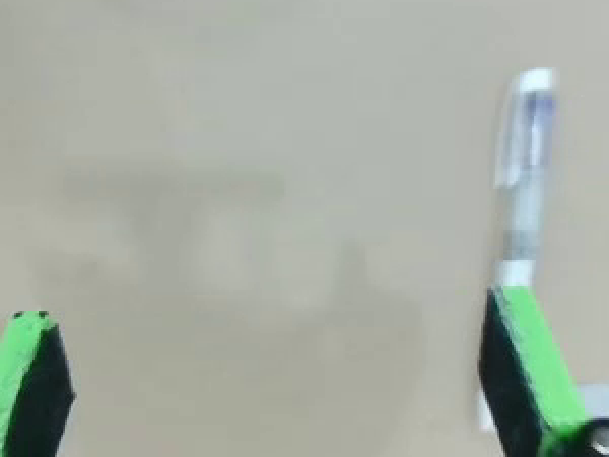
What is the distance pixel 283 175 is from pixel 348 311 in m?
0.056

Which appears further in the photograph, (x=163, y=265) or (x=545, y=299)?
(x=545, y=299)

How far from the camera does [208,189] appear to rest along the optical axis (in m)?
0.262

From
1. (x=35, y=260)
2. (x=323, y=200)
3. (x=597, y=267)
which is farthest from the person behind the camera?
(x=597, y=267)

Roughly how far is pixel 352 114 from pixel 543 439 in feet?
0.609

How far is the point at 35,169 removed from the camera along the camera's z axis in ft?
0.817

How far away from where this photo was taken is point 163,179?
0.258 meters

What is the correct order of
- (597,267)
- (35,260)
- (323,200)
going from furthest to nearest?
(597,267), (323,200), (35,260)

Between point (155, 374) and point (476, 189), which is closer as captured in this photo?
point (155, 374)

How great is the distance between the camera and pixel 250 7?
264 millimetres

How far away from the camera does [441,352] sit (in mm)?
281

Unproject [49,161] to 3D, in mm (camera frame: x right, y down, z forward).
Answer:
(-90, -23, 250)

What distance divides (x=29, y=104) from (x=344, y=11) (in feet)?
0.401

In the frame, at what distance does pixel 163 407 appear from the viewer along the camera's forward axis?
26.0 cm

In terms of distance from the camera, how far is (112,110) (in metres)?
0.254

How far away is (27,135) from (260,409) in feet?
0.428

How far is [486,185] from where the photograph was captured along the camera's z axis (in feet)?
0.930

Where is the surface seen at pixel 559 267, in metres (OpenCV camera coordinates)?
(0.104, 0.017, 0.291)

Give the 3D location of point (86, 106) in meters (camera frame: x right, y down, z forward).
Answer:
(-0.078, -0.043, 0.252)

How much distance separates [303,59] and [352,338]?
10.5cm

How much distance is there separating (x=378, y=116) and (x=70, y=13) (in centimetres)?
12.1

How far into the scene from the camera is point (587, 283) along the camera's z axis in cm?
29.4

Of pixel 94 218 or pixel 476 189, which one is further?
pixel 476 189
